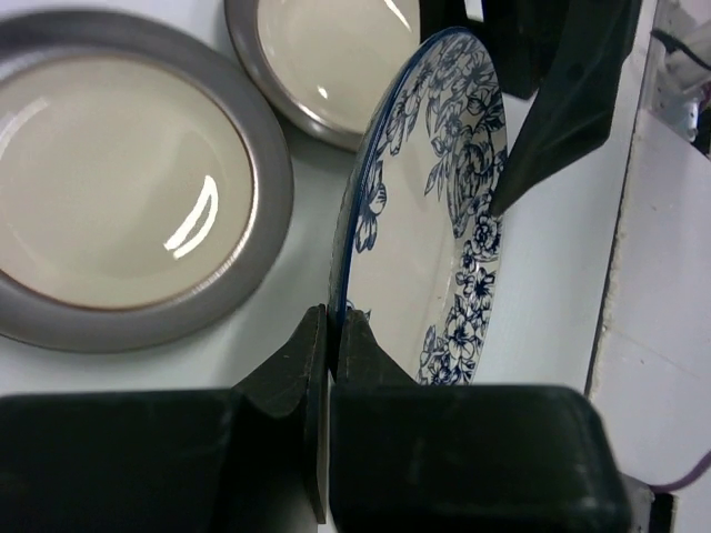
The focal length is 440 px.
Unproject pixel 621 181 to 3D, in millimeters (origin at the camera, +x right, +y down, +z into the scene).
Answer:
(293, -96, 484)

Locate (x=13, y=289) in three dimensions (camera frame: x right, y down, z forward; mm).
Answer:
(-197, 13, 245)

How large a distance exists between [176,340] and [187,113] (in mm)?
165

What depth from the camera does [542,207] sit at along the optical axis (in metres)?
0.43

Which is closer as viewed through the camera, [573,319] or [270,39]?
[270,39]

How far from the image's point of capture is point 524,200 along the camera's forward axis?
424 millimetres

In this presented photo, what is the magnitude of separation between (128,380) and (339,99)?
261 millimetres

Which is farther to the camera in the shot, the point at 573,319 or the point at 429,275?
the point at 573,319

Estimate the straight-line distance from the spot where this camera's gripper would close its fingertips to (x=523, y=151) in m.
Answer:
0.14

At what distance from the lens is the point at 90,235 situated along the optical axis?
0.28 meters

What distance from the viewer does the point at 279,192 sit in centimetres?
30.8

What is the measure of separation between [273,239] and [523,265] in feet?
0.78

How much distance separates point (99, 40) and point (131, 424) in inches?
13.33

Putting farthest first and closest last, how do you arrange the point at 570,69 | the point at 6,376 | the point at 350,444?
the point at 6,376, the point at 570,69, the point at 350,444

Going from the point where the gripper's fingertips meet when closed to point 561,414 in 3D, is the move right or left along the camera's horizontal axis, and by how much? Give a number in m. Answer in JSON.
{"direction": "right", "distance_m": 0.022}

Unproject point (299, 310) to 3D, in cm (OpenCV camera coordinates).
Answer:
(-4.4, 3.2, 32.1)

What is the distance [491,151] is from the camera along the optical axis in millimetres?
260

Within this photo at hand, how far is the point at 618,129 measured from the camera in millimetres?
501

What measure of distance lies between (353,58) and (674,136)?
42.7cm

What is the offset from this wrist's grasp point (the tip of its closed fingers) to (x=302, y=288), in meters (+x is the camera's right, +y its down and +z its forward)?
(-0.036, -0.003, 0.176)

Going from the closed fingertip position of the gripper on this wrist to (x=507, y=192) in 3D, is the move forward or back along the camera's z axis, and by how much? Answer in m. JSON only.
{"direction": "forward", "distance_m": 0.089}

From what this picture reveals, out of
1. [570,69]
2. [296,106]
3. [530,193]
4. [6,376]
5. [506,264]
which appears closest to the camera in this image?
[570,69]

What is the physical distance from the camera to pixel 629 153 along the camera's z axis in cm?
50.0

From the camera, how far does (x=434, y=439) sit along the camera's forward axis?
0.103ft

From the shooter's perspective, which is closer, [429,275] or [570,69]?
[570,69]

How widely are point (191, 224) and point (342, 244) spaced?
0.650ft

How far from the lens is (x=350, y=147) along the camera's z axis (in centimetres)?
33.5
